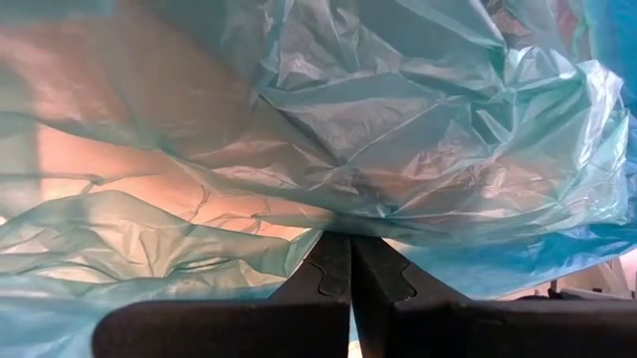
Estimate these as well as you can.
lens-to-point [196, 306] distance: 3.4 cm
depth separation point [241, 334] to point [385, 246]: 4.9 cm
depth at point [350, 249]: 8.4 cm
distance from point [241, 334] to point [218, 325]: 0.3 cm
